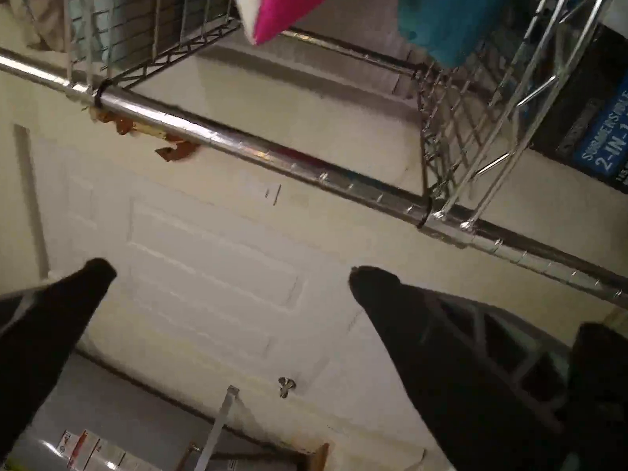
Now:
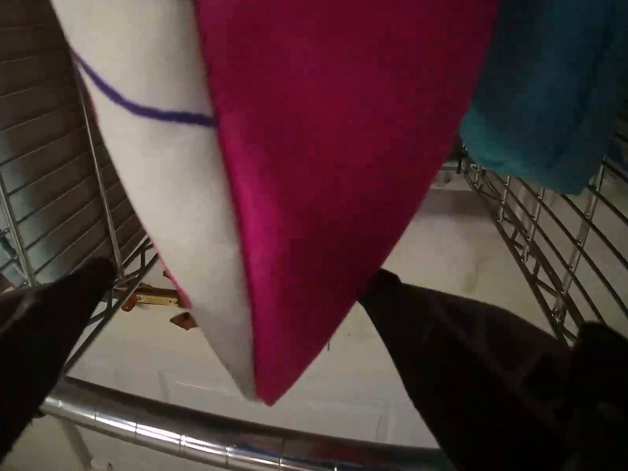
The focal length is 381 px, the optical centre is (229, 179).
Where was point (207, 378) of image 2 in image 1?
[168, 211]
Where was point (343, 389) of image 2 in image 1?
[274, 242]
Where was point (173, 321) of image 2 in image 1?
[157, 151]
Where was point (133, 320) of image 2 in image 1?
[122, 144]
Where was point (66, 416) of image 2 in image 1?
[118, 108]
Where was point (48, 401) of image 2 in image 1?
[109, 97]
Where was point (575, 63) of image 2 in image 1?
out of view
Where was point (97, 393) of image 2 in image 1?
[142, 97]
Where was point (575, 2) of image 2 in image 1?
out of view
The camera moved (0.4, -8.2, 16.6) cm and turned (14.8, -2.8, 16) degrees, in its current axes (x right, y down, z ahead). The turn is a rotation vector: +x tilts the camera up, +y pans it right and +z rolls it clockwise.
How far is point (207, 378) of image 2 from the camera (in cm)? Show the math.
Same point in image 1: (168, 211)
Lens distortion: too large to triangulate
Depth by eye: about 94.5 cm
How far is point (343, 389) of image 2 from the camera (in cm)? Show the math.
Same point in image 1: (274, 242)
Lens distortion: too large to triangulate
Depth by eye: about 82.7 cm
